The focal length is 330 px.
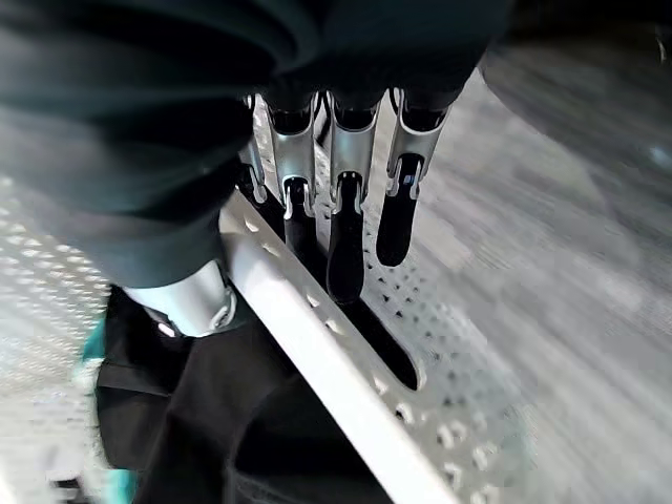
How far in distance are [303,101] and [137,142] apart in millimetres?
69

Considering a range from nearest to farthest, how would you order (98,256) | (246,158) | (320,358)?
(98,256) → (320,358) → (246,158)

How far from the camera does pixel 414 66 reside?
7.5 centimetres

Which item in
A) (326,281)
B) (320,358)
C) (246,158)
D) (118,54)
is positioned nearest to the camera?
(118,54)

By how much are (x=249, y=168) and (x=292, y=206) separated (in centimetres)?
4.0

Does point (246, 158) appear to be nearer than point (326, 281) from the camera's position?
No

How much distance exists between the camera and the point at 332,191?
0.15 metres

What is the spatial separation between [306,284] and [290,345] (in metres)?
0.02

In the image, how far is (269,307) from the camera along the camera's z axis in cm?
9.6

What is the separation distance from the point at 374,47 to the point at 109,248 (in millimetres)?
61

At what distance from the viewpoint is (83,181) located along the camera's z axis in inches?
1.93

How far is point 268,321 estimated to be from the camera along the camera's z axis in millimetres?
97

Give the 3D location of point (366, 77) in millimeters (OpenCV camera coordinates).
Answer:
(10, -41, 71)

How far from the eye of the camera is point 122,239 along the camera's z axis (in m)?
0.06

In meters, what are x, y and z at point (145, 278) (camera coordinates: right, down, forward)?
(-0.037, 0.002, 0.072)

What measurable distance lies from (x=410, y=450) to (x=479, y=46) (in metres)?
0.10

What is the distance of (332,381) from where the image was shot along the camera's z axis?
3.76 inches

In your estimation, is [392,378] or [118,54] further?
[392,378]

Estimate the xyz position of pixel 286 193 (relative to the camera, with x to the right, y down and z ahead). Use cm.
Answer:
(-1.5, -3.4, 15.4)

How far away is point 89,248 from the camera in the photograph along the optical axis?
0.07 m

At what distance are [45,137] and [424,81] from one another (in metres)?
0.08

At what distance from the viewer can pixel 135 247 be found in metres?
0.06

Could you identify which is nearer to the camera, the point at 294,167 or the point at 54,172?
the point at 54,172
